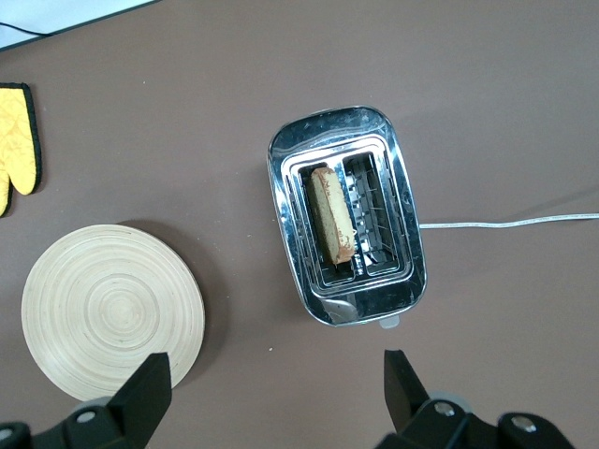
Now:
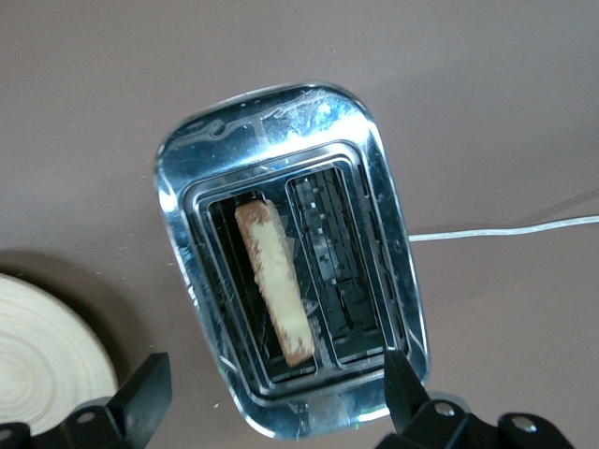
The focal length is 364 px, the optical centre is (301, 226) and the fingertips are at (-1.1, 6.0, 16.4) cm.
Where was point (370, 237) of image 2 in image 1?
[389, 193]
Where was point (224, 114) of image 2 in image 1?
[310, 120]
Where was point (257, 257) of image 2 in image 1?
[327, 189]
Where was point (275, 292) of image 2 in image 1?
[336, 207]
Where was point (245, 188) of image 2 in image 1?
[319, 161]
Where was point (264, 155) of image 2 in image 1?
[331, 142]
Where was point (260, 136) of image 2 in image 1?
[329, 131]
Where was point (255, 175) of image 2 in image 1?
[325, 153]
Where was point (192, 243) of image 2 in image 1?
[286, 191]
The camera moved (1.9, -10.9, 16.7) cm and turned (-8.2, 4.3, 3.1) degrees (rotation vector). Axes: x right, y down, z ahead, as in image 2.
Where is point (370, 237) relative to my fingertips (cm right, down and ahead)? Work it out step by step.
Same point in image 1: (389, 193)
Lens distortion: small
Corrected for the turn = (389, 193) rotated by (8.2, -4.3, -3.1) degrees = (359, 136)
Disparity in y = 136 - 237 = -101 px
Pixels from centre = 136 - 226 = -90 px
Depth = (focal length * move down - pixels from centre * move ahead) / disparity = (364 * (-10.9) - (-90) * 16.7) / (-101) = (-3967.6 - (-1503)) / (-101) = -2464.6 / (-101) = 24.4 cm
Right of the camera = (x - centre x) * depth / focal length = (370 - 301) * 24.4 / 364 = 4.6 cm
Down from the camera = (y - centre y) * depth / focal length = (237 - 226) * 24.4 / 364 = 0.7 cm
Offset = (right, down, depth) - fingertips = (4.6, 0.7, 24.4) - (-1.1, 6.0, 16.4) = (5.7, -5.3, 8.0) cm
Is that point where the fingertips would close? no
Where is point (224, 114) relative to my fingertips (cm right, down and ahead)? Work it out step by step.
Same point in image 1: (310, 120)
Lens distortion: small
Corrected for the turn = (310, 120) rotated by (8.2, -4.3, -3.1) degrees = (275, 61)
Disparity in y = 61 - 114 = -53 px
Pixels from centre = 61 - 226 = -165 px
Depth = (focal length * move down - pixels from centre * move ahead) / disparity = (364 * (-10.9) - (-165) * 16.7) / (-53) = (-3967.6 - (-2755.5)) / (-53) = -1212.1 / (-53) = 22.9 cm
Right of the camera = (x - centre x) * depth / focal length = (224 - 301) * 22.9 / 364 = -4.8 cm
Down from the camera = (y - centre y) * depth / focal length = (114 - 226) * 22.9 / 364 = -7.0 cm
Offset = (right, down, depth) - fingertips = (-4.8, -7.0, 22.9) - (-1.1, 6.0, 16.4) = (-3.7, -13.0, 6.5) cm
Is that point where the fingertips would close? no
